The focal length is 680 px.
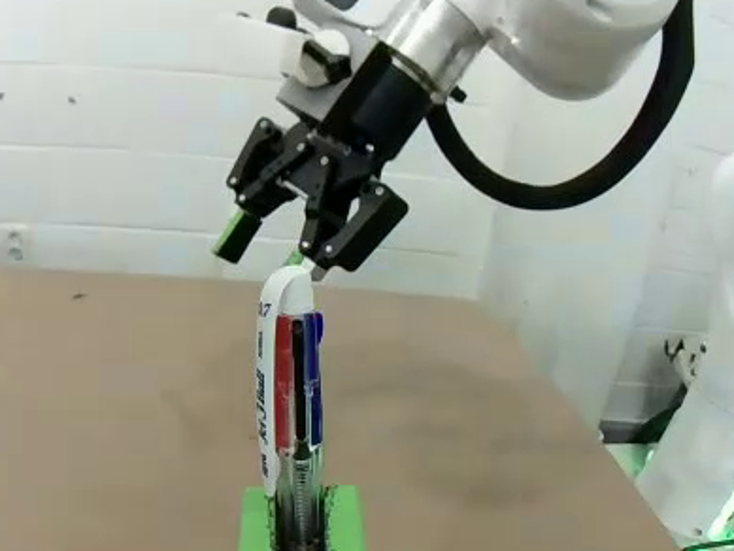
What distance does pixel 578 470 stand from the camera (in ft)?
1.628

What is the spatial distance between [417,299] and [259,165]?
0.341 m

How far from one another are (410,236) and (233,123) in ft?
1.692

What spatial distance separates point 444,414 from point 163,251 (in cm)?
125.0

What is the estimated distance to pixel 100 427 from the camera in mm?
436

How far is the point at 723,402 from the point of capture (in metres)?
0.607

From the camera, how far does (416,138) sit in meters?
1.622

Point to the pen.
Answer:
(289, 448)

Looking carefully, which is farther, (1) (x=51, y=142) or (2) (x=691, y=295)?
(2) (x=691, y=295)

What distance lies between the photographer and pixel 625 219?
67.88 inches

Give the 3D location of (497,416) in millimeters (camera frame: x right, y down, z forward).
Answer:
(109, 114, 552)

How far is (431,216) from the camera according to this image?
1699 millimetres

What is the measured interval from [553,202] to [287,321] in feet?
1.220

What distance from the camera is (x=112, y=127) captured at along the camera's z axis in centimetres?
150.8

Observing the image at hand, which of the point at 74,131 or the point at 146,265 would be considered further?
the point at 146,265

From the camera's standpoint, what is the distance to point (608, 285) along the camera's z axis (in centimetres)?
178.1

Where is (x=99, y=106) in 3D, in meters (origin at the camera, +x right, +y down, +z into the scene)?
(-0.614, -0.407, 1.482)
